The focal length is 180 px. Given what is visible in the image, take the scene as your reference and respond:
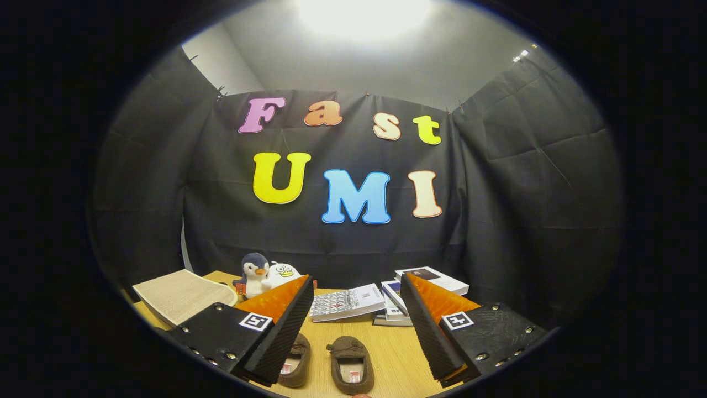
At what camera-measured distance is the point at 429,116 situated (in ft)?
3.631

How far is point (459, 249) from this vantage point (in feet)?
3.116

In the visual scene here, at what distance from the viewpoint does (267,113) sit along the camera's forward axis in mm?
966

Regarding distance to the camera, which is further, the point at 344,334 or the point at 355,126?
the point at 355,126

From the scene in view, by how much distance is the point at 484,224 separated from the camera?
2.665ft

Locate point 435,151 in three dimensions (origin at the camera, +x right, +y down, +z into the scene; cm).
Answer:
(49.6, -40.7, 106.0)

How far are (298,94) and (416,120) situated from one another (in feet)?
2.857

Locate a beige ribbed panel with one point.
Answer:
(179, 294)

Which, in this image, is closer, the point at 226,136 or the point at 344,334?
the point at 344,334

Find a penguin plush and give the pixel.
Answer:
(253, 275)

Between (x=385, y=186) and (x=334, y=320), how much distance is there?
0.795m

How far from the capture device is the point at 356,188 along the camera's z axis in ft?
3.217

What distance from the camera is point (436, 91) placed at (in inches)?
49.27

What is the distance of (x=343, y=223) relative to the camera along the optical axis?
0.945m

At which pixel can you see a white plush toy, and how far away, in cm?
(283, 272), 57.9 cm

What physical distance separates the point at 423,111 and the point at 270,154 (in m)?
1.104

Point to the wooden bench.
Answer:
[386, 354]

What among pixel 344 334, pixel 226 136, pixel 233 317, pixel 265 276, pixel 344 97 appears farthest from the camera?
pixel 344 97

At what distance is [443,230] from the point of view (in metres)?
0.988

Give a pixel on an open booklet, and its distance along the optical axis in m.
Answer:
(348, 303), 0.517 m

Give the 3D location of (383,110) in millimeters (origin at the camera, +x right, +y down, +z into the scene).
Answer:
(167, -742, 1075)

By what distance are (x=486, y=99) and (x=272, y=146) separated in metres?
1.385
